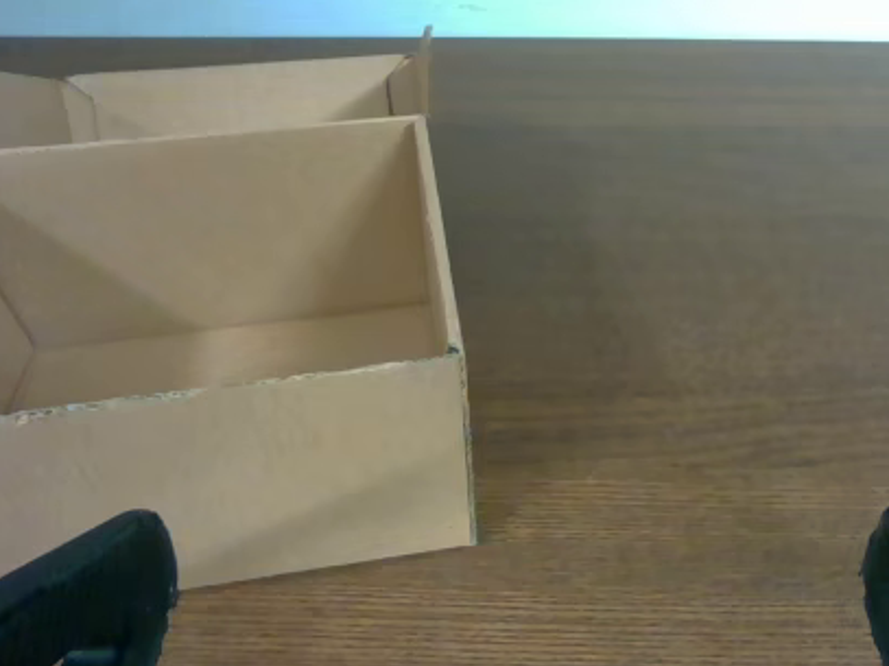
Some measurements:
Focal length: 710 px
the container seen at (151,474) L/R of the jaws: Left.
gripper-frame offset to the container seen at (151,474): Left: 10.2 cm, down: 5.8 cm and forward: 8.1 cm.
